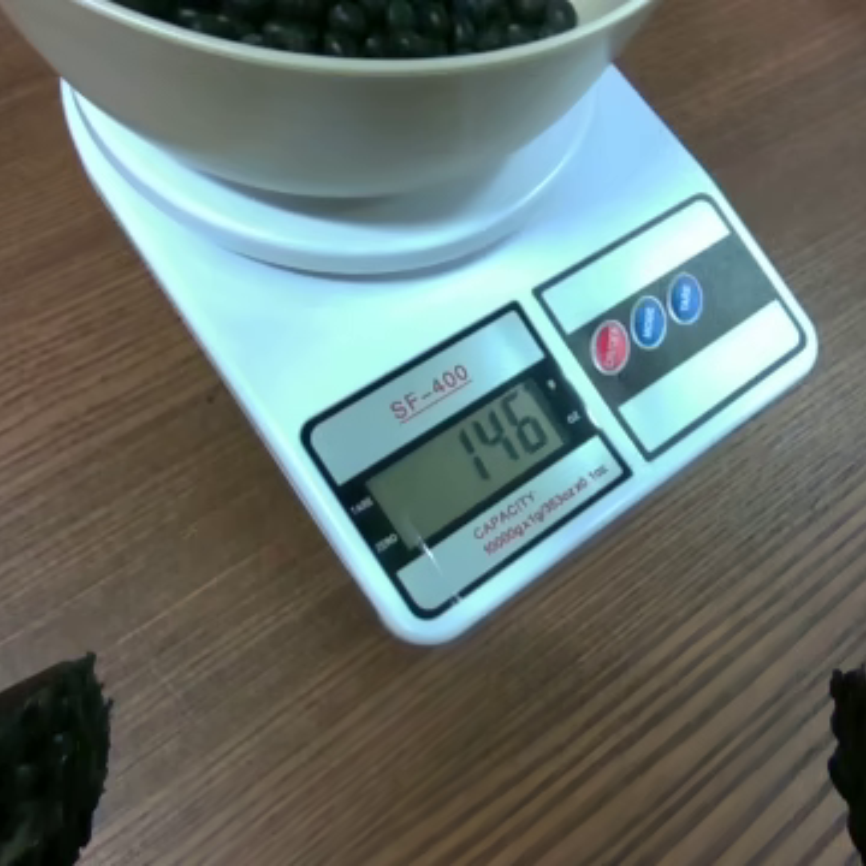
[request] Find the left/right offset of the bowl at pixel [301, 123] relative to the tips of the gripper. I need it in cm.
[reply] Left: 3.2cm
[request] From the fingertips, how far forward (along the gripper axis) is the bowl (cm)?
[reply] Around 7.6cm
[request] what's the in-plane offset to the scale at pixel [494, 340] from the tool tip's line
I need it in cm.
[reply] Right: 0.2cm, up: 0.4cm
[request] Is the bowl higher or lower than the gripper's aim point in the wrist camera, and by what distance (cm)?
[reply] Up: 6.1cm
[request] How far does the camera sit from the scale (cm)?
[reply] Around 20.5cm
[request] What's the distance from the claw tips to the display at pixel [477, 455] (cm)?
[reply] Around 10.6cm
